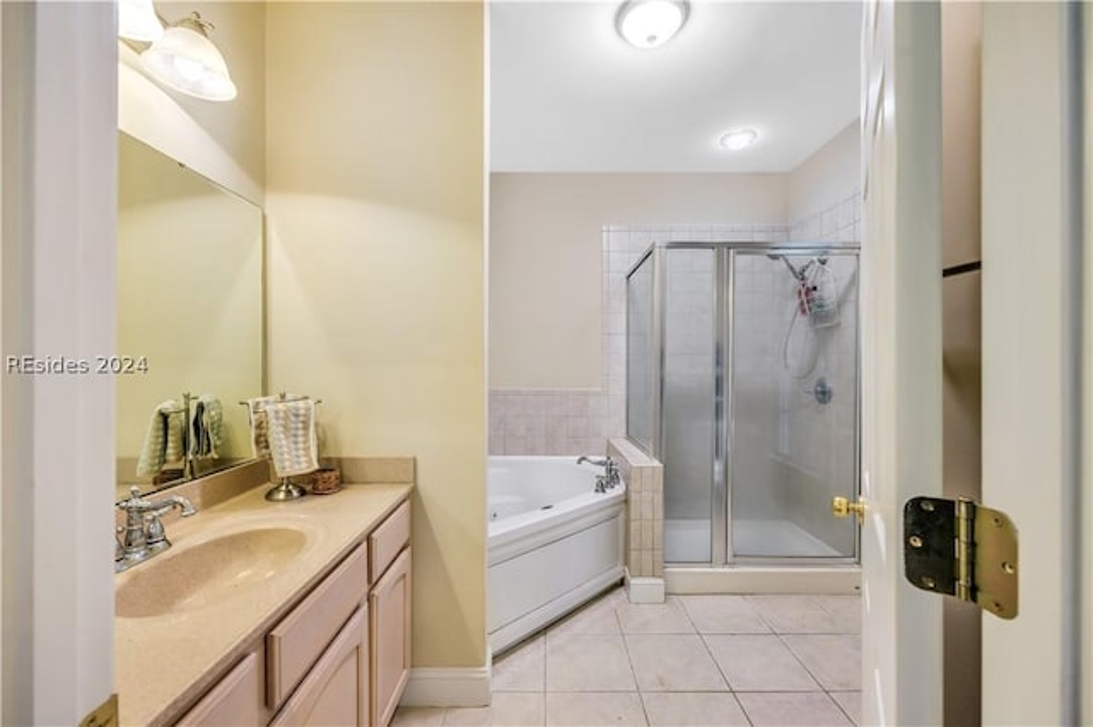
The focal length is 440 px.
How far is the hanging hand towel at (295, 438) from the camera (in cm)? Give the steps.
Opposite edges: (290, 400), (295, 476)
Actual size ≈ 25.0 cm
Size in the image = √((295 − 290)² + (476 − 400)²) = 76 px
Distance = focal length × actual size ÷ size in the image = 440 × 25.0 ÷ 76 = 144.7 cm
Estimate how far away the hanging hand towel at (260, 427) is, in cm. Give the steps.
Opposite edges: (254, 397), (268, 457)
Actual size ≈ 20.4 cm
Size in the image = √((268 − 254)² + (457 − 397)²) = 62 px
Distance = focal length × actual size ÷ size in the image = 440 × 20.4 ÷ 62 = 144.8 cm
